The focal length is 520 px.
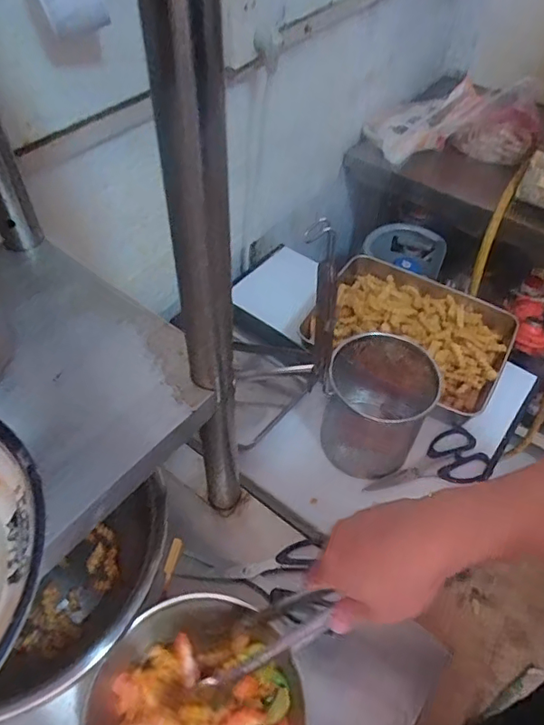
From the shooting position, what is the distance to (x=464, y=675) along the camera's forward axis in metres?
1.209

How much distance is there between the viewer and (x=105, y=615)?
53.9 centimetres

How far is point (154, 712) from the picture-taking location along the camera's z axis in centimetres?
46.2

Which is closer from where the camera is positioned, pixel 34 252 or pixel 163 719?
pixel 163 719

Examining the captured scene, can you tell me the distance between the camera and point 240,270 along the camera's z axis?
1.012 meters

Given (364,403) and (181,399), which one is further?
(364,403)

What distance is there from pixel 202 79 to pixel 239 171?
2.243 ft

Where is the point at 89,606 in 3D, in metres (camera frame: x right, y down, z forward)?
(-0.187, 0.250, 0.542)

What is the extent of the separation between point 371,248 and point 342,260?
13.3 centimetres

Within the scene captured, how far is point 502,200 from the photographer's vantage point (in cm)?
97.5

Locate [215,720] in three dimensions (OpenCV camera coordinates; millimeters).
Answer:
(-49, 315, 468)

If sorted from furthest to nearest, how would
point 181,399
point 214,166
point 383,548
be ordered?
point 181,399
point 383,548
point 214,166

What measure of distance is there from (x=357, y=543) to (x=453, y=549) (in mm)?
65

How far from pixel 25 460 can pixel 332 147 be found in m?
0.990

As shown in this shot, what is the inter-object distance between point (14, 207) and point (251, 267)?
566 millimetres

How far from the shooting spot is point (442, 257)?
3.902 ft

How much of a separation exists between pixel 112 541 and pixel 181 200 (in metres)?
0.421

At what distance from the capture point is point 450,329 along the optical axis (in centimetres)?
85.0

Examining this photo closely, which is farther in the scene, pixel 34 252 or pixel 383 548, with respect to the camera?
pixel 34 252

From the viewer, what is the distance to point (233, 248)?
38.47 inches

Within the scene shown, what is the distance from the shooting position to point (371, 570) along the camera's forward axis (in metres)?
0.364

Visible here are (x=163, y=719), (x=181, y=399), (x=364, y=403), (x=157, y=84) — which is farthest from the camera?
(x=364, y=403)

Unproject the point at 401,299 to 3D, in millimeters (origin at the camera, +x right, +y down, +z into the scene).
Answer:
(215, -105, 869)
